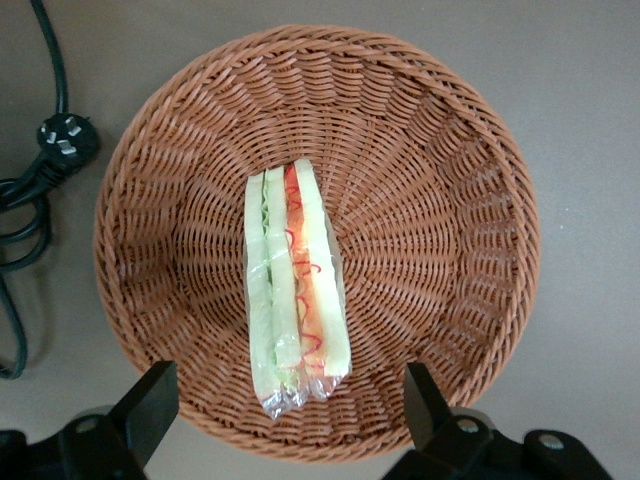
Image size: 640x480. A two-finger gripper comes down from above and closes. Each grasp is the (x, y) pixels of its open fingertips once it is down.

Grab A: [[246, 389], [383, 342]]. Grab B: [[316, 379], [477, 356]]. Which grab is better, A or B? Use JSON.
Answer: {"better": "A", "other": "finger_hits_object"}

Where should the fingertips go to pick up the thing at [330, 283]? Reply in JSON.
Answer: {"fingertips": [[238, 344], [361, 309]]}

